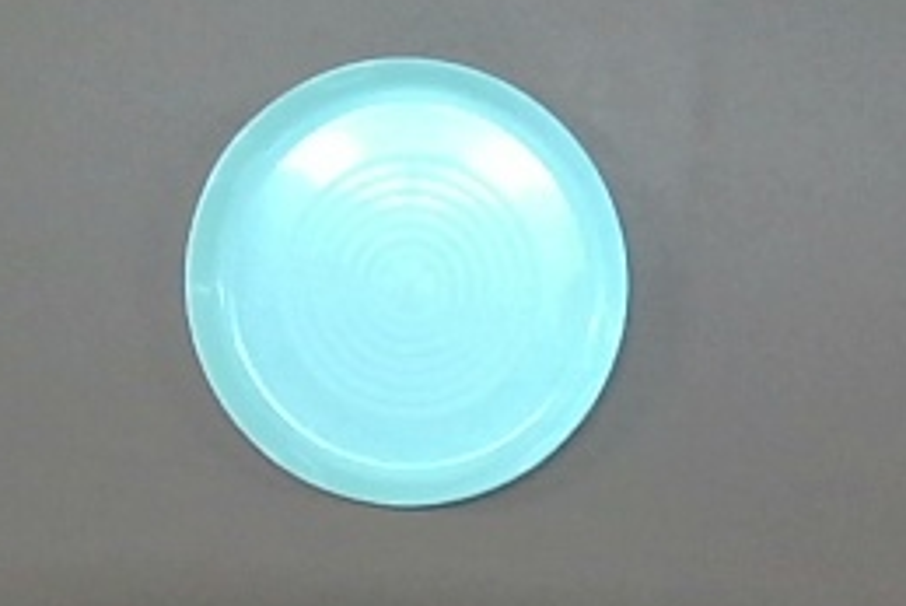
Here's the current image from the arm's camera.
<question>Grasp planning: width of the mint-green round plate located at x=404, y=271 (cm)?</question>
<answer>About 18.6 cm.</answer>
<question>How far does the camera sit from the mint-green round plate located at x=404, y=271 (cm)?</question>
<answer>The depth is 58.2 cm.</answer>
